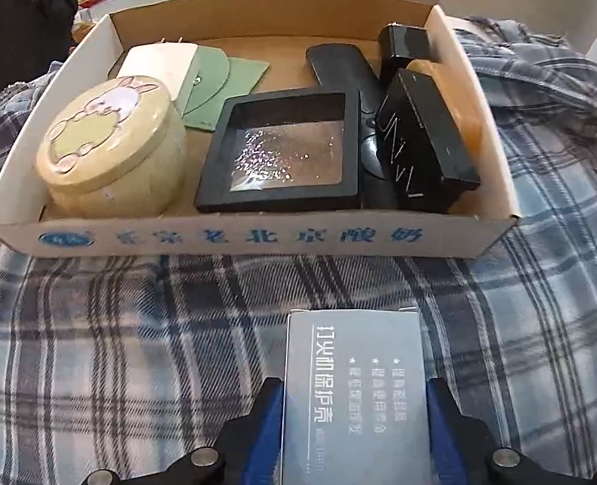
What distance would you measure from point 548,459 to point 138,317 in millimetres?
194

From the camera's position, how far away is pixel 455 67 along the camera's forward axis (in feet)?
0.634

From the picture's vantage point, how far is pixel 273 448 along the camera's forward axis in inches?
3.50

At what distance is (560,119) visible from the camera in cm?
22.5

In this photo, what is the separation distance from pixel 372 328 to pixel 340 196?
54 millimetres

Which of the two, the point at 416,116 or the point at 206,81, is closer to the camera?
the point at 416,116

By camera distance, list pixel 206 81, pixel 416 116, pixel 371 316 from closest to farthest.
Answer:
pixel 371 316, pixel 416 116, pixel 206 81

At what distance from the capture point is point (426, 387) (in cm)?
10.5

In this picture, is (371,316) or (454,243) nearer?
(371,316)

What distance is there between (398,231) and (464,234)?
0.029 meters

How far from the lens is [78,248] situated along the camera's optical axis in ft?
0.520

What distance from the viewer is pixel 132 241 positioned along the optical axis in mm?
154

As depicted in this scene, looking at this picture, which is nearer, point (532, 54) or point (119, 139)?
point (119, 139)

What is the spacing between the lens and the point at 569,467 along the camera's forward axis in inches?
4.29

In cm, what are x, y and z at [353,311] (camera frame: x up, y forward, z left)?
(-2.3, 12.3, -1.9)

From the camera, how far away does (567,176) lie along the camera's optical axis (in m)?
0.196

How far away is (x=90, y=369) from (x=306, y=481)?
107 mm

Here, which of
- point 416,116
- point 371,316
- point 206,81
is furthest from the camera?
point 206,81

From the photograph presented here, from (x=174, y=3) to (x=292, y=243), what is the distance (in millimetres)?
222

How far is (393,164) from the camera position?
16.0 centimetres

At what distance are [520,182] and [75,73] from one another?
28.2 cm

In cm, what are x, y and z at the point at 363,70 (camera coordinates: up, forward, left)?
(10.8, 20.9, -3.6)

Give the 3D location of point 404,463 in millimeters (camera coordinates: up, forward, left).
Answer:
(-66, 92, -30)
